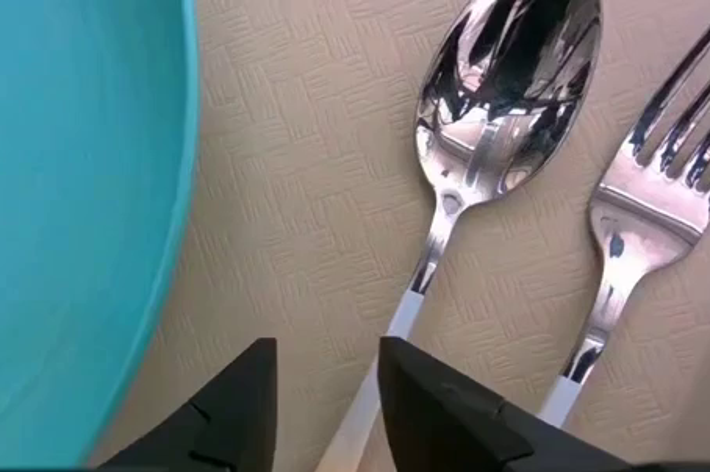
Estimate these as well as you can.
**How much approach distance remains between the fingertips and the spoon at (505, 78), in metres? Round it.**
0.03 m

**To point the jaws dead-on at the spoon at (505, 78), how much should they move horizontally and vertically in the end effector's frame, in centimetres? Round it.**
Right 4 cm / up 6 cm

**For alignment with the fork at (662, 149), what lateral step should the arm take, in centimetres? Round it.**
Right 8 cm

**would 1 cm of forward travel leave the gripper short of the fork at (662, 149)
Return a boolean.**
True

